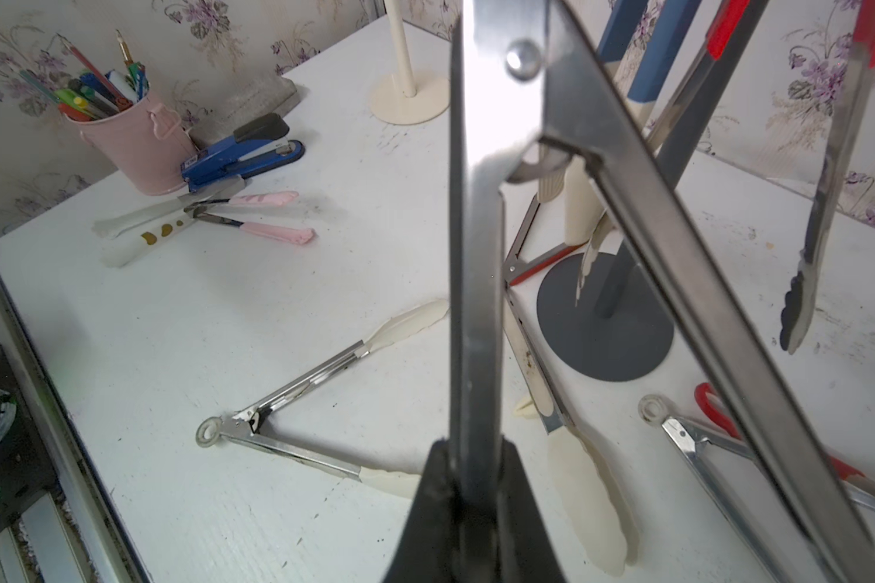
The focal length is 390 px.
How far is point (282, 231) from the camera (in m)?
0.493
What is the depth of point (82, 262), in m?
0.482
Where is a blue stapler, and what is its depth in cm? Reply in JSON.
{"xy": [218, 163], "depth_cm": 53.2}
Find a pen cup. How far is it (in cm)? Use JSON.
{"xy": [139, 136], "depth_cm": 48.4}
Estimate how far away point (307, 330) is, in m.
0.420
